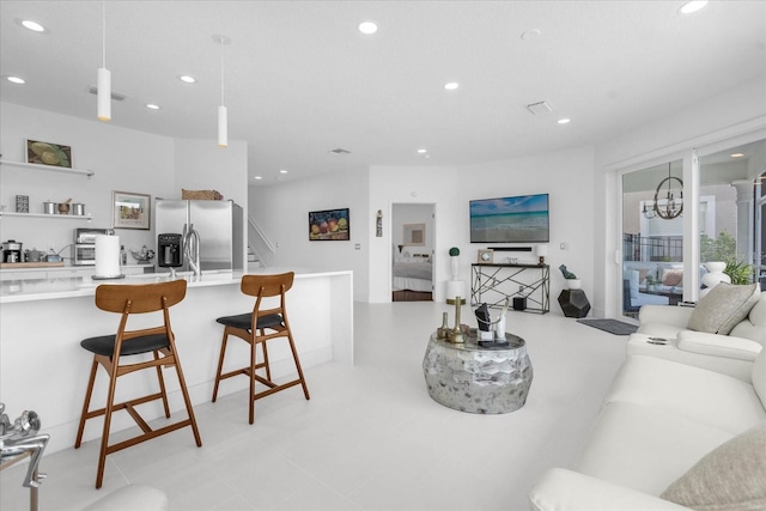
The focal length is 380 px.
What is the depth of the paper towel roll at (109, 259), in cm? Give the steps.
Endpoints: (107, 234), (107, 279)
Actual span ≈ 30.0 cm
Span in pixels = 279 - 234 = 45 px
Depth = focal length * actual span / span in pixels = 380 * 30.0 / 45 = 253.3 cm
